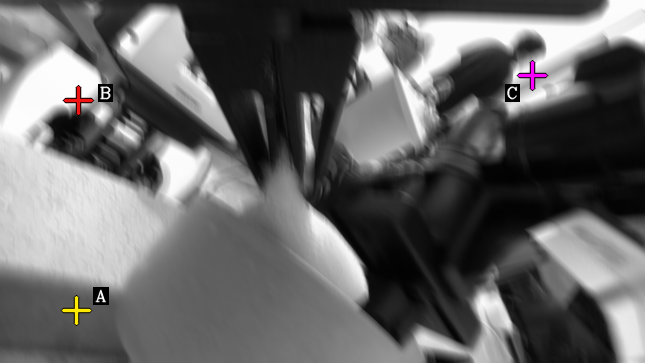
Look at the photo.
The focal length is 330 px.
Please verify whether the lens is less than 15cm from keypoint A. no
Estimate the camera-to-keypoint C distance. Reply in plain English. Relative to the camera, keypoint C sits at a depth of 324.5cm.
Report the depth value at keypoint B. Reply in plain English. Seen from the camera, keypoint B lies at a depth of 91.2cm.
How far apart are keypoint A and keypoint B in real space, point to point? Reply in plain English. The 3D distance between keypoint A and keypoint B comes to 85.7cm.
